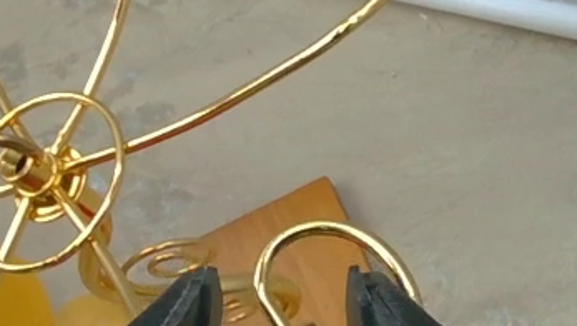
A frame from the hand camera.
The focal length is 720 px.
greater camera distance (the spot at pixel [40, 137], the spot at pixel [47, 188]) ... The spot at pixel [40, 137]
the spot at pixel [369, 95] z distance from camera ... 55 cm
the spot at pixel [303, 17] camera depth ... 60 cm
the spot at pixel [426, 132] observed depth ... 53 cm
